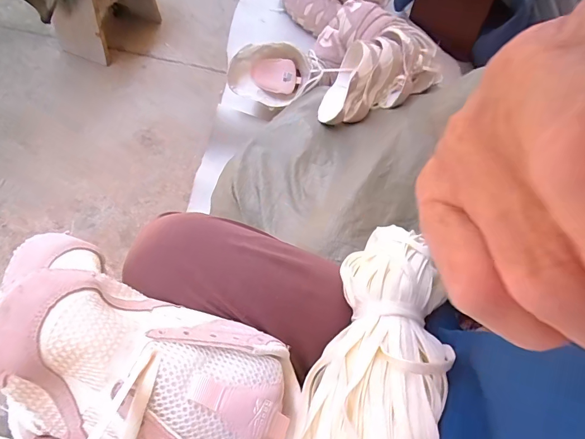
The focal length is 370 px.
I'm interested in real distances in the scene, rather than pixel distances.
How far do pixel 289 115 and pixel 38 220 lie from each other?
617mm

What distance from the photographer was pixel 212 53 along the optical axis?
1230 millimetres

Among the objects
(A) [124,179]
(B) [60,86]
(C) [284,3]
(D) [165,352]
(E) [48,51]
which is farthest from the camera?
(C) [284,3]

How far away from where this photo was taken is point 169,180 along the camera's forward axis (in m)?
0.923

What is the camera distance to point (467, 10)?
127.6 centimetres

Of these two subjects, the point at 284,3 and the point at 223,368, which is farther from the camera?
the point at 284,3

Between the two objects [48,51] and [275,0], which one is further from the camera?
[275,0]

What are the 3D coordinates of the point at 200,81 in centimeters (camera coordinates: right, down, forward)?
(-29.7, -44.5, 118.6)

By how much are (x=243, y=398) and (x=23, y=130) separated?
1061mm

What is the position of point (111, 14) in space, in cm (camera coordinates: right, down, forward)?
(-65.9, -74.6, 133.1)

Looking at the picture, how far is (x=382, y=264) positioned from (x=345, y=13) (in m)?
0.899

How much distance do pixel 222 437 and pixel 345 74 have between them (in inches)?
34.41

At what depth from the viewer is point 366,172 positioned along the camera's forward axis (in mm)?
657

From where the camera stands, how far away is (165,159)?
0.966 meters

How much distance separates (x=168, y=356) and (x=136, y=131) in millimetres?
935

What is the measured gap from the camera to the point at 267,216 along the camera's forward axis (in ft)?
2.154

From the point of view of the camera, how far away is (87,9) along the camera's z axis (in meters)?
1.058

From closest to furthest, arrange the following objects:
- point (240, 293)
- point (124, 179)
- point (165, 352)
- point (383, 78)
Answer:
point (165, 352) → point (240, 293) → point (383, 78) → point (124, 179)

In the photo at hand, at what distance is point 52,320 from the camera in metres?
0.195

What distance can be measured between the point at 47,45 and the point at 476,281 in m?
1.586

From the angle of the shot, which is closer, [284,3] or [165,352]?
[165,352]

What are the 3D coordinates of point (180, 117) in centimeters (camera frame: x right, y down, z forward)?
(-33.0, -30.0, 107.3)

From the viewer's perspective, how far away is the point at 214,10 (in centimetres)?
146.8
